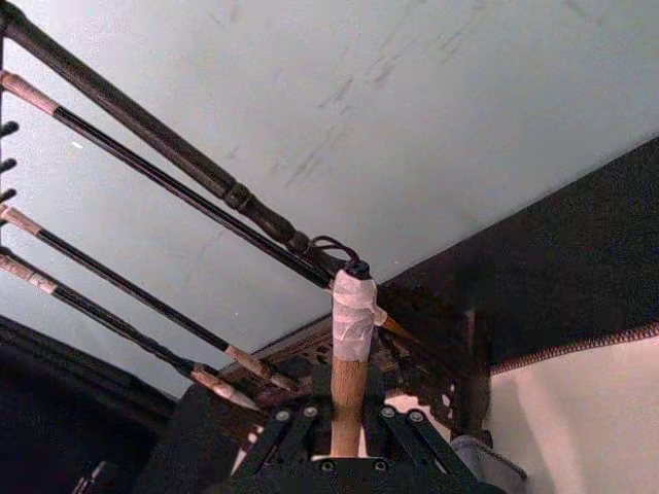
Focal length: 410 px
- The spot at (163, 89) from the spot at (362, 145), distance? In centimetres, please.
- 18.7 centimetres.
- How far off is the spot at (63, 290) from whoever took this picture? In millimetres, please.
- 337 millimetres.
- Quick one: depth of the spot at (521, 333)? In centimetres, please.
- 27.0 centimetres.
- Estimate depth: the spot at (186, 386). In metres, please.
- 0.936 metres.
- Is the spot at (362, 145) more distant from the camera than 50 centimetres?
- No.
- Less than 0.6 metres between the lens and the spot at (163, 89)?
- Yes.
